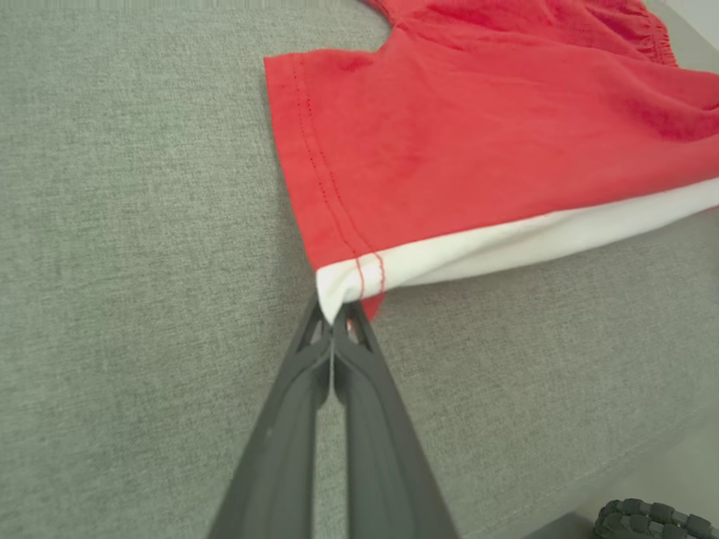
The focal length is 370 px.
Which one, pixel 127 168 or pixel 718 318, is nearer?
pixel 127 168

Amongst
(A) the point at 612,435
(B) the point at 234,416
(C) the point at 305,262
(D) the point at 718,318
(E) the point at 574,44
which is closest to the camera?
(B) the point at 234,416

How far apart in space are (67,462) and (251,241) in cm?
8.7

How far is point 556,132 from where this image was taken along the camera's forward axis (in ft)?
0.652

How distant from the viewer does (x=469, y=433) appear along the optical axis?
0.144 meters

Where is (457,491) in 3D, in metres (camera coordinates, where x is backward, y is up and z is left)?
(-0.138, -0.080, -0.035)

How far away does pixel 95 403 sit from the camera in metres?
0.103

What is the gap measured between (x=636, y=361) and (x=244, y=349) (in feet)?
0.600

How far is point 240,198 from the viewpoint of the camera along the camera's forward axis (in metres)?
0.137

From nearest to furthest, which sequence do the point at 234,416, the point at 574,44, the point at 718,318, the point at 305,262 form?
the point at 234,416
the point at 305,262
the point at 718,318
the point at 574,44

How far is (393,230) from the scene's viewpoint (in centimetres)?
14.1

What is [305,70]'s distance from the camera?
0.164 m

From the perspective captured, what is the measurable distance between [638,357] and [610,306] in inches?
1.07

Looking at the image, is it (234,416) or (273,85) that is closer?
(234,416)

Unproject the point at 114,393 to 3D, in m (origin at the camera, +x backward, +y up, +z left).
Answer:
(-0.106, -0.038, 0.075)

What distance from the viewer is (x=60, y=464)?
9.6 cm

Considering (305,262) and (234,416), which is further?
(305,262)

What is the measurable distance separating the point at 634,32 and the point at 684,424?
10.51 inches

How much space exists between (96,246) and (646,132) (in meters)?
0.283

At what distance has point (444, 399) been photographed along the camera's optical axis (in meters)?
0.143

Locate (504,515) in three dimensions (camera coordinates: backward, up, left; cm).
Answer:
(-14.2, -9.2, -5.4)

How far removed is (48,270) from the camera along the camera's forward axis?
108 millimetres

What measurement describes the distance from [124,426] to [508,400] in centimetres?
13.8
